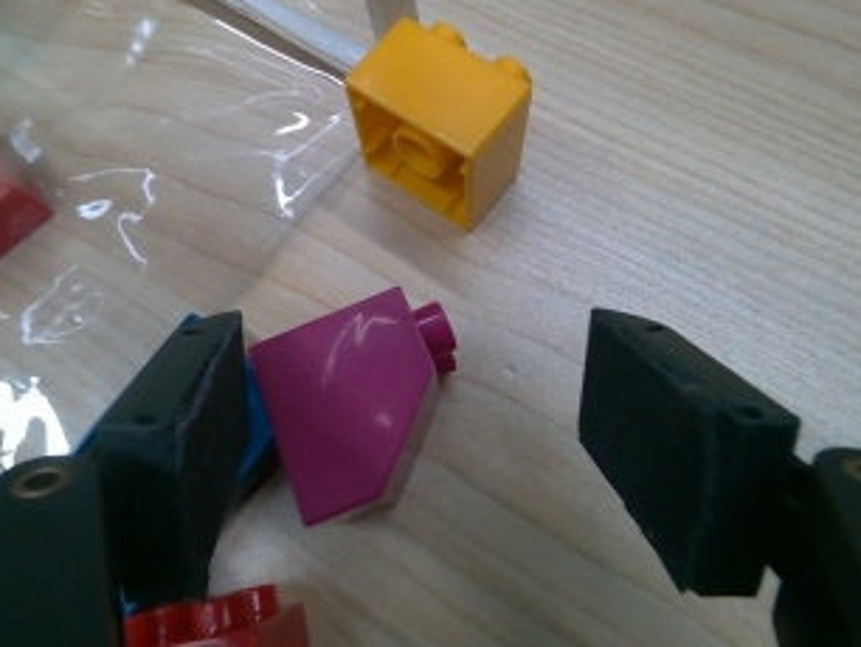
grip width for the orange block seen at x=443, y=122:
4.0 cm.
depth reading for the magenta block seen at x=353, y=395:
10.0 cm.
